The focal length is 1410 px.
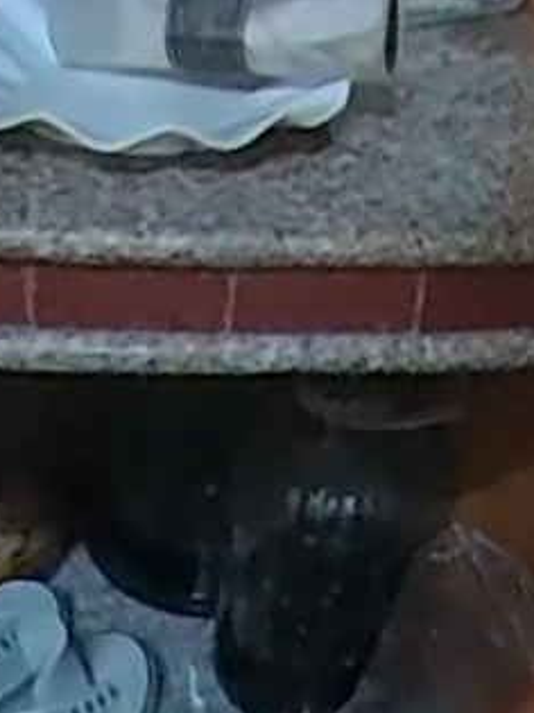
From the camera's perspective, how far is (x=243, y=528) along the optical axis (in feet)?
3.172

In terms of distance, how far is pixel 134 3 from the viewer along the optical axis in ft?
2.096

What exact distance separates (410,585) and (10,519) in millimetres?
339

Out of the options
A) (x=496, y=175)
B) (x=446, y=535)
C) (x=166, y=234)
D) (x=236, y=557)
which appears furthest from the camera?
(x=236, y=557)

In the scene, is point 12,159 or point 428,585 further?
point 428,585

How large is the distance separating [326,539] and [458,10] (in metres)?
0.355

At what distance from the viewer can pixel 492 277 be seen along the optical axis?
557 millimetres

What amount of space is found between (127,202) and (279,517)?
1.421ft

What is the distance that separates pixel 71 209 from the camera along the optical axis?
1.773 ft

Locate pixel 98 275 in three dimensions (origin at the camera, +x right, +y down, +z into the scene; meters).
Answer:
(-0.063, -0.030, 0.537)

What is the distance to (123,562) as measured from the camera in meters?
1.125

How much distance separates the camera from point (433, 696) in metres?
0.915

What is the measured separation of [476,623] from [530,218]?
39.2 centimetres

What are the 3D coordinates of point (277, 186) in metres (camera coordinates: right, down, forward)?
(0.004, -0.067, 0.571)

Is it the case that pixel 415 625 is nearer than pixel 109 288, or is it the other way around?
pixel 109 288

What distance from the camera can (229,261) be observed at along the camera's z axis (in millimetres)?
539

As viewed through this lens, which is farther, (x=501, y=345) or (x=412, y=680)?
(x=412, y=680)

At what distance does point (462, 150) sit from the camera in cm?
62.8

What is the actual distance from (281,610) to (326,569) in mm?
51

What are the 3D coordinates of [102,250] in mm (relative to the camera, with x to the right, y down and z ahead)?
(-60, -39, 530)

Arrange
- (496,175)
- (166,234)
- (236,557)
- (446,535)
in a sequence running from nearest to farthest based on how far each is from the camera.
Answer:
(166,234) < (496,175) < (446,535) < (236,557)

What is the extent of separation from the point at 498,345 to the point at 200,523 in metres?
0.593

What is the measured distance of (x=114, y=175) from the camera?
0.567m
